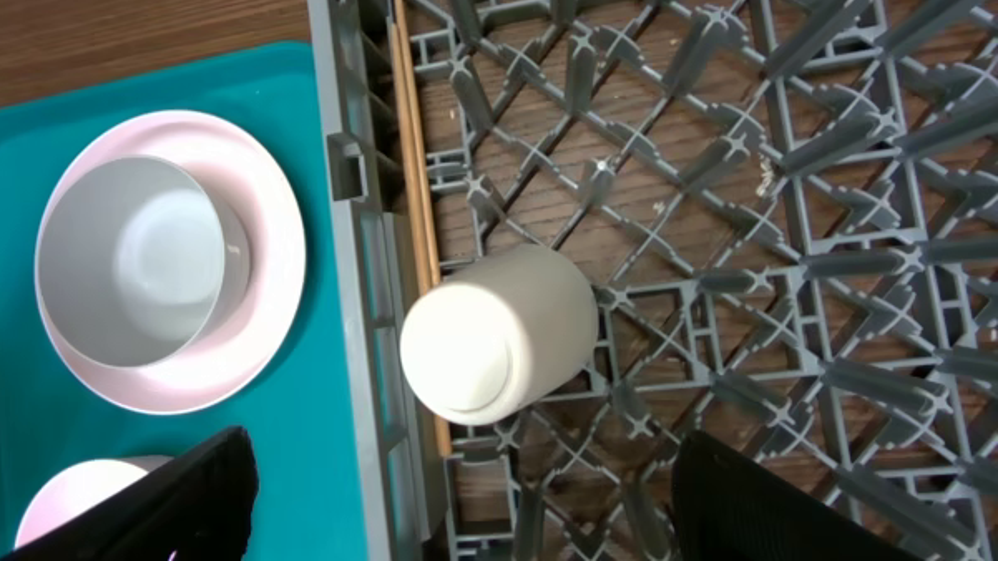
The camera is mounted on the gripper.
Question: What is the Euclidean distance from the gripper fingertips to the thin wooden stick at pixel (427, 264) in cm?
Answer: 20.2

Question: Determine whether the white bowl at pixel (143, 244) is within 10 cm of the end-effector fingertips. True or false?
Answer: false

